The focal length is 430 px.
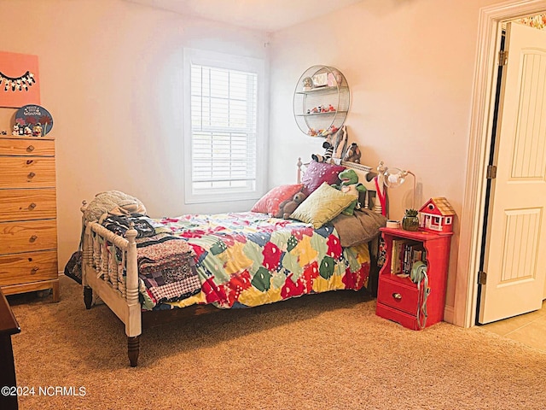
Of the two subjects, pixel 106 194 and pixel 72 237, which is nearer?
pixel 106 194

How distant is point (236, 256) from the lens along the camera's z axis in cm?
283

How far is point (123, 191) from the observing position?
4.12 metres

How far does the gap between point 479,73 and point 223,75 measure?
261cm

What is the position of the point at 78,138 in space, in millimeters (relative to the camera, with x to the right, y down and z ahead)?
(-1738, -590, 3846)

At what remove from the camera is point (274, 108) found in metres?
4.85

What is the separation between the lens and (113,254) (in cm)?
263

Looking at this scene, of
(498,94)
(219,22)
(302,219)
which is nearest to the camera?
(498,94)

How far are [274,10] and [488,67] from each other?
6.84 ft

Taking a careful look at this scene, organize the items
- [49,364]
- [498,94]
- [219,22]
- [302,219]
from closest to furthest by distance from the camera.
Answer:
[49,364] < [498,94] < [302,219] < [219,22]

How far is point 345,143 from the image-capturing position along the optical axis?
13.0 feet

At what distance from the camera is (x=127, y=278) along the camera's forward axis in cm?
237

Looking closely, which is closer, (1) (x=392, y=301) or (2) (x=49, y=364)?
(2) (x=49, y=364)

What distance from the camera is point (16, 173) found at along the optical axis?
123 inches

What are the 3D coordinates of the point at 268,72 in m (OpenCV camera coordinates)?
(-0.05, -1.49, 4.86)

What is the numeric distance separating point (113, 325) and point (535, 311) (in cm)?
320

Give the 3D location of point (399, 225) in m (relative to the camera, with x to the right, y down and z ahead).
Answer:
(0.96, 0.16, 3.26)

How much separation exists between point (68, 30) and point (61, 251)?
193 cm

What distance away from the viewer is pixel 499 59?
9.46ft

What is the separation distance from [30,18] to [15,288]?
2.17m

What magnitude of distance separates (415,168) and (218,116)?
7.26 feet

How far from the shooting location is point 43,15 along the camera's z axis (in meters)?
3.58

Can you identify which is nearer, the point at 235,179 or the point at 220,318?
the point at 220,318
